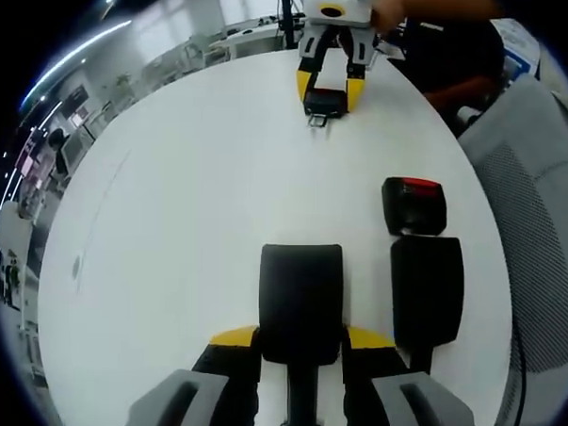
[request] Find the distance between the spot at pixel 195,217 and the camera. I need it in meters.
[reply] About 0.181 m from the camera.
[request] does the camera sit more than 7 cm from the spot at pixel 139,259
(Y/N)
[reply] Y
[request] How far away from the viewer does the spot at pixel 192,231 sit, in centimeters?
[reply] It's roughly 17.4 cm from the lens.
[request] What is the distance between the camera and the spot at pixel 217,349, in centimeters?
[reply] Roughly 7.5 cm from the viewpoint.
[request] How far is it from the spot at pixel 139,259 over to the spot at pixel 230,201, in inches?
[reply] Approximately 4.7 in.
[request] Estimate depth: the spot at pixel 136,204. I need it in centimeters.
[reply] Estimated at 21.2 cm.
